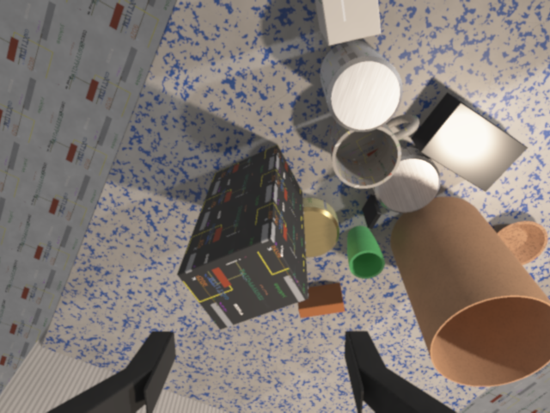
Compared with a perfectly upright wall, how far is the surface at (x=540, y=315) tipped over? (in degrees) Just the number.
0

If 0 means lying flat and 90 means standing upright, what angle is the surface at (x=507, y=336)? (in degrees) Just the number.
90

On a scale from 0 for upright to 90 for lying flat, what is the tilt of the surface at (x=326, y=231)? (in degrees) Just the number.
90

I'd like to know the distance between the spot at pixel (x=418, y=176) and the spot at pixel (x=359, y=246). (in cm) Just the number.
11.9

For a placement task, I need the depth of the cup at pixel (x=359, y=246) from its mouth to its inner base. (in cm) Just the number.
6.8

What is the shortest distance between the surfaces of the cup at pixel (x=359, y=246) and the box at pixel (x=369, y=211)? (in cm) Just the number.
2.0

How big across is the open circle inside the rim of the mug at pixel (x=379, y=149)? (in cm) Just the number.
7.2

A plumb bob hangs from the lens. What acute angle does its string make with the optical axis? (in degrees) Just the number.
30

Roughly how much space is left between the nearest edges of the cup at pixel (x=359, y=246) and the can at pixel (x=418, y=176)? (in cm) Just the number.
4.7

